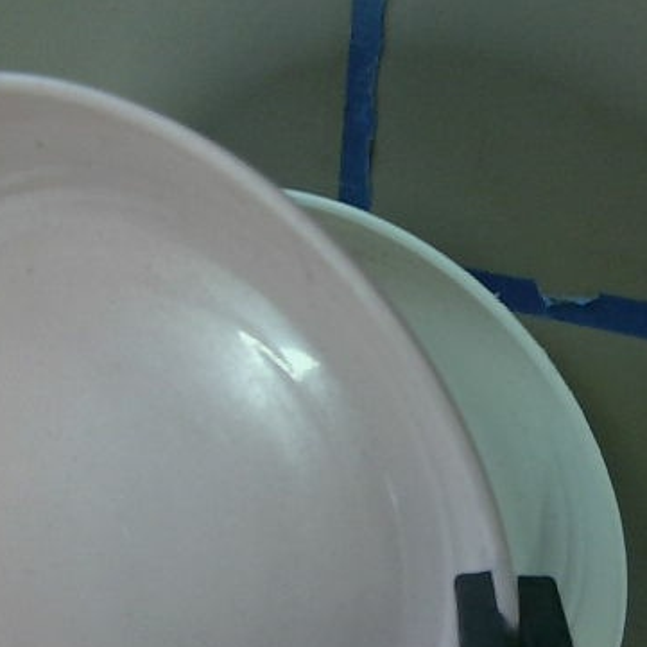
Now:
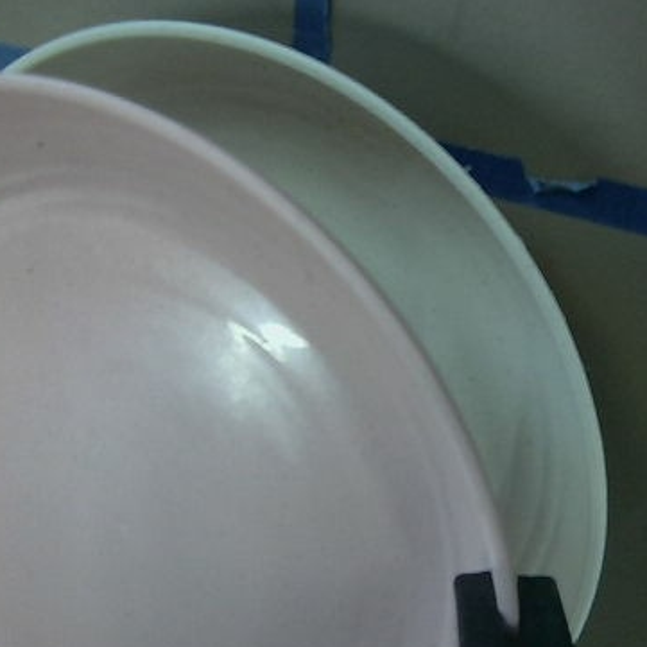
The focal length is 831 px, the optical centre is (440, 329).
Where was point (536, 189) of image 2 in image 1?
[548, 303]
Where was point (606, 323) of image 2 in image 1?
[614, 411]
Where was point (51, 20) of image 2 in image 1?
hidden
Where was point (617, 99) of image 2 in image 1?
[612, 230]
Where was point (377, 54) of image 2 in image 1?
[411, 199]
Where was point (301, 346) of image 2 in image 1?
moved
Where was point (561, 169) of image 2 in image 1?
[569, 287]
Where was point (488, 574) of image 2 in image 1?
on the gripper
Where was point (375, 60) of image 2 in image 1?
[409, 203]
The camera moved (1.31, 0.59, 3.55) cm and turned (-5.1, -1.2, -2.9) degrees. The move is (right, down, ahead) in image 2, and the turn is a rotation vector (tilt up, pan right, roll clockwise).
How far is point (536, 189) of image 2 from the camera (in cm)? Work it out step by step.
Match in image 1: (548, 303)
Lens distortion: small
Without the rotation = (548, 303) rotated by (5.1, 1.2, 2.9) degrees = (570, 234)
Disparity in y = 234 - 189 = 45 px
Pixels from centre = 234 - 329 = -95 px
Depth = (focal length * move down - pixels from centre * move ahead) / disparity = (831 * 0.59 - (-95) * 3.55) / 45 = (490.29 - (-337.25)) / 45 = 827.54 / 45 = 18.4 cm
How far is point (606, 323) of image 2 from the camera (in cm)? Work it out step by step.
Match in image 1: (614, 411)
Lens distortion: small
Without the rotation = (614, 411) rotated by (5.1, 1.2, 2.9) degrees = (629, 346)
Disparity in x = 629 - 606 = 23 px
Pixels from centre = 629 - 440 = 189 px
Depth = (focal length * move right - pixels from centre * move ahead) / disparity = (831 * 1.31 - 189 * 3.55) / 23 = (1088.61 - 670.95) / 23 = 417.66 / 23 = 18.2 cm
